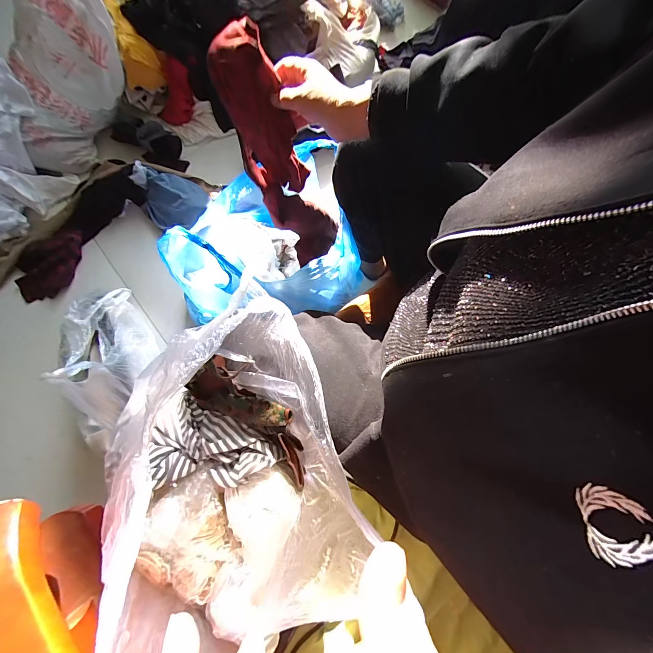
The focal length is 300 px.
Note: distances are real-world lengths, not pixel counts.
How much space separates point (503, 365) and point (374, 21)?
157.1cm

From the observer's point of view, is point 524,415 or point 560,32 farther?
point 560,32

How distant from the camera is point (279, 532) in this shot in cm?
27.3

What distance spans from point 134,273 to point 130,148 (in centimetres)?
51.1

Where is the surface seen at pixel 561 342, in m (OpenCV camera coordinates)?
(0.120, 0.008, 0.152)

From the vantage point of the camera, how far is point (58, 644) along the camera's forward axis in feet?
0.873

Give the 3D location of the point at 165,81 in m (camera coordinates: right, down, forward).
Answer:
(-0.558, -0.848, 1.035)

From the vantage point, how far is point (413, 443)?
0.688 ft

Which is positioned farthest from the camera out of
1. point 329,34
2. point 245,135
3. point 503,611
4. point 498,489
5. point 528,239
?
point 329,34

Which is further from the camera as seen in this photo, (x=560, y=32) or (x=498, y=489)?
(x=560, y=32)

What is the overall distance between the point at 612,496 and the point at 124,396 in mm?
772

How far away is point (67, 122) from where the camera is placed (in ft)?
3.069

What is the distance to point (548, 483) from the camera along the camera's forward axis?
0.147 m

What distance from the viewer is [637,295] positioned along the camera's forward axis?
14.1cm

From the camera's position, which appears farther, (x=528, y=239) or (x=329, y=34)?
(x=329, y=34)

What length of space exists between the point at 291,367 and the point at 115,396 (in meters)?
0.530

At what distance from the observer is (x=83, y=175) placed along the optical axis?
3.503 ft

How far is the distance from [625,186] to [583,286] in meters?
0.053

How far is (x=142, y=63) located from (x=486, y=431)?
4.490ft

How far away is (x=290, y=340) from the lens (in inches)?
12.59

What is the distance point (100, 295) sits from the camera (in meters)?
0.806

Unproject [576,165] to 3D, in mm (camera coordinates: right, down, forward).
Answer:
(163, -104, 194)

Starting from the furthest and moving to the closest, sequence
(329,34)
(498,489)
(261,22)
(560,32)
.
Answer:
1. (329,34)
2. (261,22)
3. (560,32)
4. (498,489)
